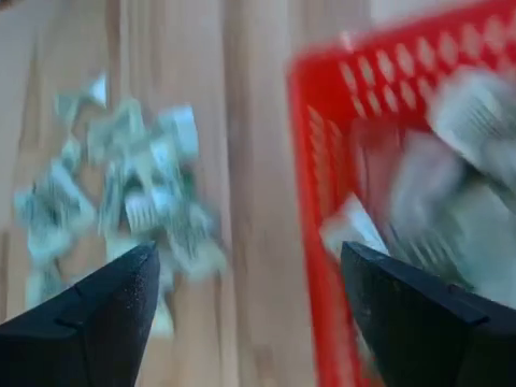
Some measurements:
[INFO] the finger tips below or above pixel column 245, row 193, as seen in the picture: below
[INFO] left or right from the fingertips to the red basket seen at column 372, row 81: right
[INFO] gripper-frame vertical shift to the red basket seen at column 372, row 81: 4.9 centimeters up
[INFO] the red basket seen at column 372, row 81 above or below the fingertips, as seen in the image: above
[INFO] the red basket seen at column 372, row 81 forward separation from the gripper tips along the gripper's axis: 6.0 centimeters
